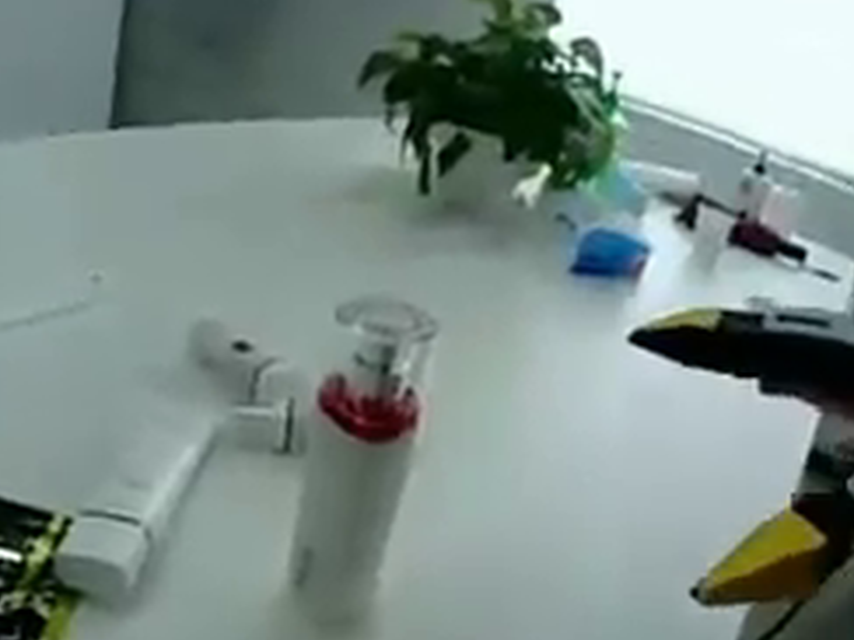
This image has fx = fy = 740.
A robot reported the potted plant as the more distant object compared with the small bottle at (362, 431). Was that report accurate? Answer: yes
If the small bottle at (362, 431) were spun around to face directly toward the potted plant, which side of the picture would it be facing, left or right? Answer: right
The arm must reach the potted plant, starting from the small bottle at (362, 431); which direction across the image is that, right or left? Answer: right
